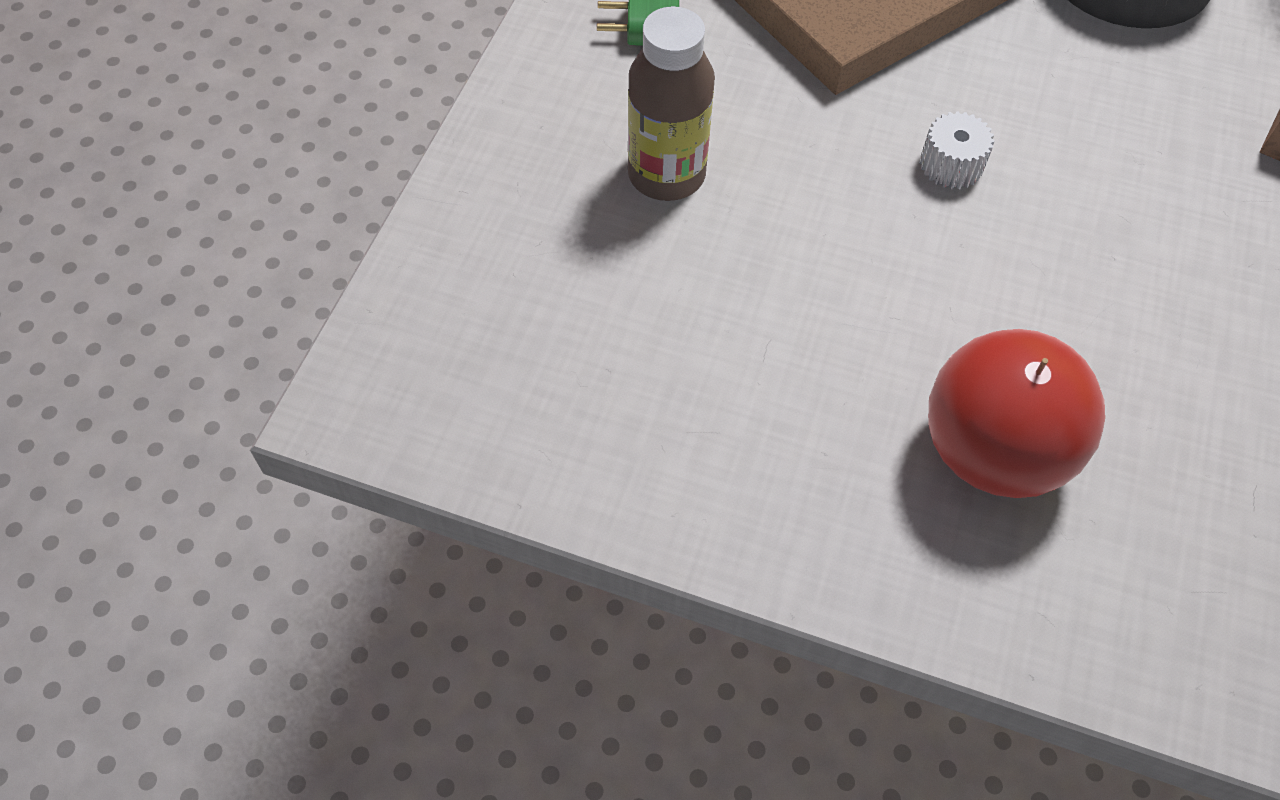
Measured from the camera, the farther of the spot at <336, 745> and the gear at <956, 150> is the spot at <336, 745>.
The bottle at <670, 106> appears at a camera distance of 60.0 cm.
The range from the camera to the spot at <850, 21> is 70.1 cm.
In this photo, of the spot at <398, 773> and the spot at <850, 38>, the more distant one is the spot at <398, 773>.
The depth at the spot at <35, 413> is 144.6 cm.
distance from the bottle at <670, 106> to the gear at <956, 150> is roughly 16.6 cm
Looking through the camera, the spot at <1131, 793> is about 124.1 cm away.
The depth of the spot at <1041, 426> is 52.0 cm.
